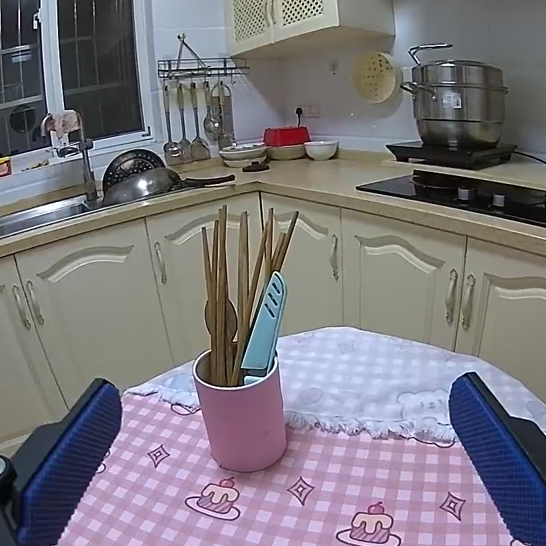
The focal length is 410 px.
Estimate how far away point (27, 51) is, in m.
1.338
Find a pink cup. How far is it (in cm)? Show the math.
Pixel: (243, 419)
Endpoints: (202, 415), (283, 405)
Size in pixels = √((283 − 202)² + (415 − 405)²) = 82 px
Real size ≈ 7.7 cm
Depth = focal length × real size ÷ size in pixels = 410 × 7.7 ÷ 82 = 38.5 cm
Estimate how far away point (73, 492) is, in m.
0.075
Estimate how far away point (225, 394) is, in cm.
34.1
